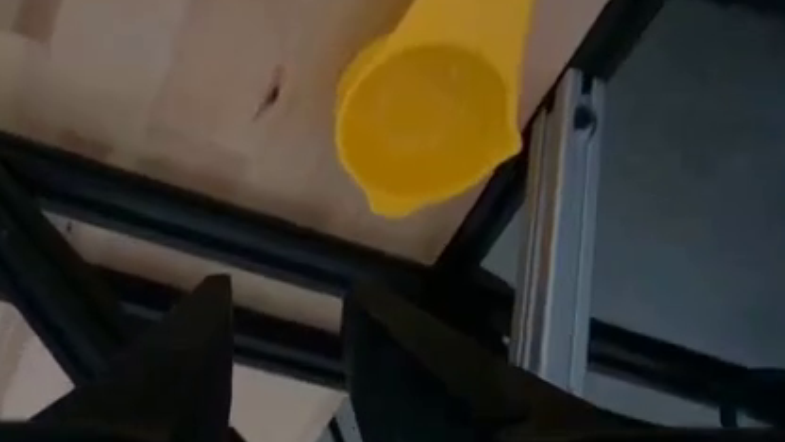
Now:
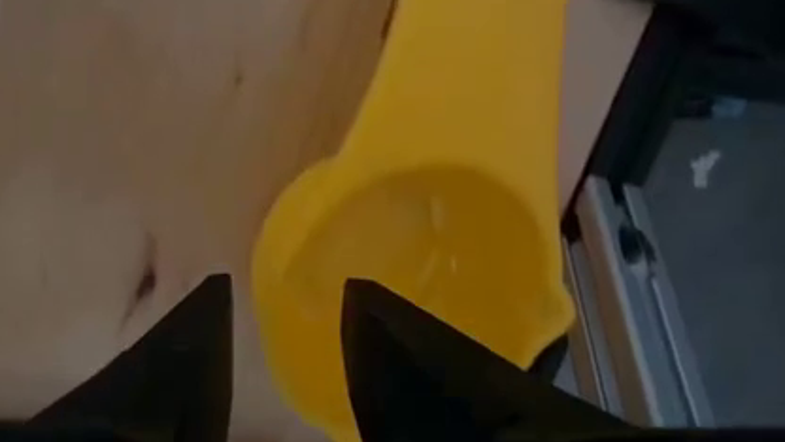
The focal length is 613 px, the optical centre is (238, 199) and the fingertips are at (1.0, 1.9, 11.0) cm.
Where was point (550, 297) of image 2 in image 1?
[507, 137]
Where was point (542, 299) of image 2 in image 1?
[502, 138]
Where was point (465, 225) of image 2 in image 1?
[465, 87]
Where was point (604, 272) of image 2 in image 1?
[558, 134]
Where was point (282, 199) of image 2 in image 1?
[361, 54]
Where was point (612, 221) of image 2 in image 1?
[574, 101]
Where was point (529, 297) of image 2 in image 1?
[495, 136]
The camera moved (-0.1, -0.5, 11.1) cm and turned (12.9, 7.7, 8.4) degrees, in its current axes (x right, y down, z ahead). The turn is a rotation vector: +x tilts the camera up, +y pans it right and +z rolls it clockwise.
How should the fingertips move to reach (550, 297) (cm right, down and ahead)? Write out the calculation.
In image 1: (507, 137)
Lens distortion: small
Corrected for the turn = (507, 137) rotated by (-12.9, -7.7, -8.4) degrees = (412, 244)
Parallax in x = 412 - 550 = -138 px
Pixels from centre = 412 - 238 = 174 px
Depth = (focal length × move right - pixels from centre × move ahead) / parallax = (613 × (-0.1) - 174 × 11.1) / (-138) = (-61.3 - 1931.4) / (-138) = -1992.7 / (-138) = 14.4 cm
Right of the camera = (x - centre x) × depth / focal length = (550 - 238) × 14.4 / 613 = 7.3 cm
Down from the camera = (y - centre y) × depth / focal length = (297 - 199) × 14.4 / 613 = 2.3 cm
From the fingertips = (right, down, depth) - fingertips = (7.3, 2.3, 14.4) - (1.0, 1.9, 11.0) = (6.3, 0.4, 3.4) cm
Between the fingers? no
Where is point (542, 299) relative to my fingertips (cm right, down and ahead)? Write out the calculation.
In image 1: (502, 138)
Lens distortion: small
Corrected for the turn = (502, 138) rotated by (-12.9, -7.7, -8.4) degrees = (407, 246)
Parallax in x = 407 - 542 = -135 px
Pixels from centre = 407 - 238 = 169 px
Depth = (focal length × move right - pixels from centre × move ahead) / parallax = (613 × (-0.1) - 169 × 11.1) / (-135) = (-61.3 - 1875.9) / (-135) = -1937.2 / (-135) = 14.3 cm
Right of the camera = (x - centre x) × depth / focal length = (542 - 238) × 14.3 / 613 = 7.1 cm
Down from the camera = (y - centre y) × depth / focal length = (299 - 199) × 14.3 / 613 = 2.3 cm
From the fingertips = (right, down, depth) - fingertips = (7.1, 2.3, 14.3) - (1.0, 1.9, 11.0) = (6.1, 0.4, 3.3) cm
Between the fingers? no
